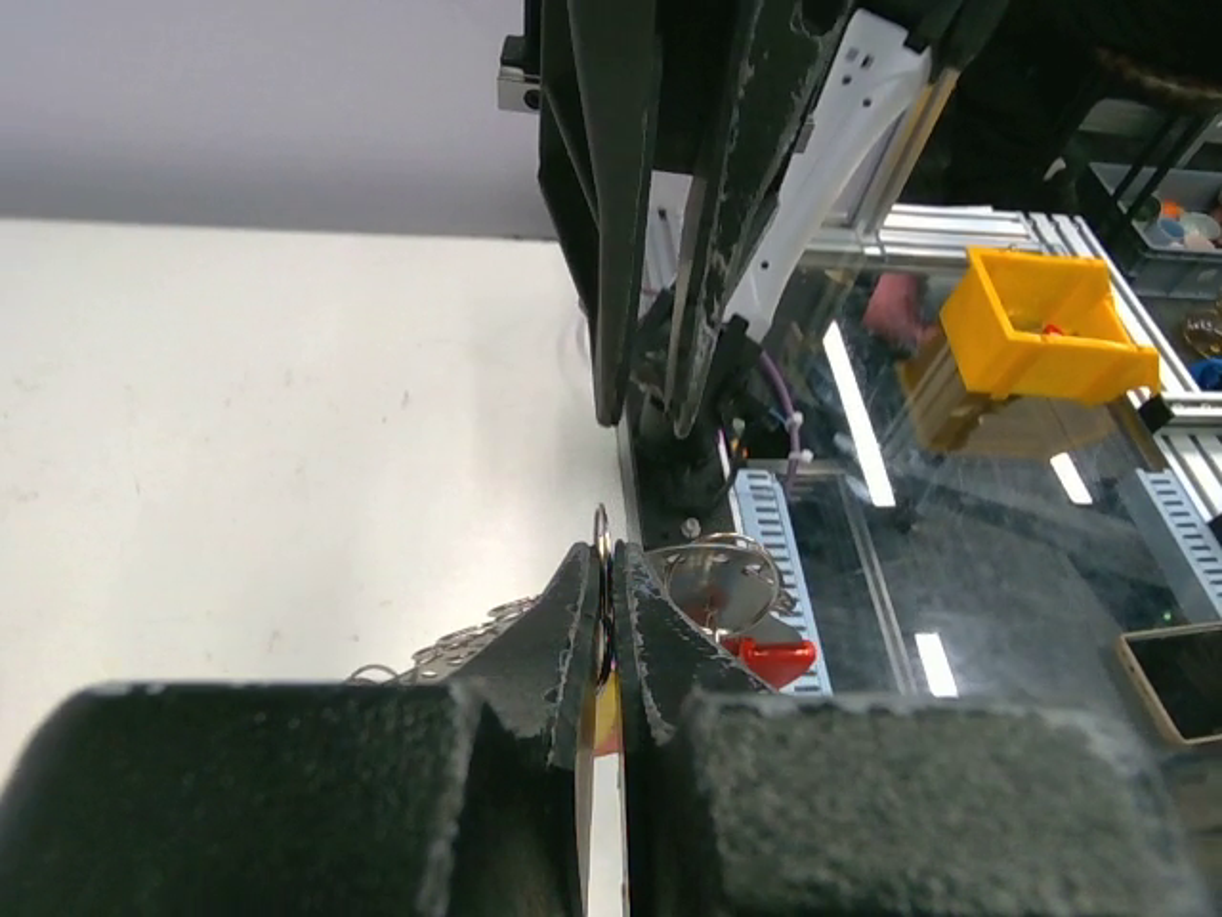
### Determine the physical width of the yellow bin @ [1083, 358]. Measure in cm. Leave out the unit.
16.5

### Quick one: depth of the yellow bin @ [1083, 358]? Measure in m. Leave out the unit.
0.634

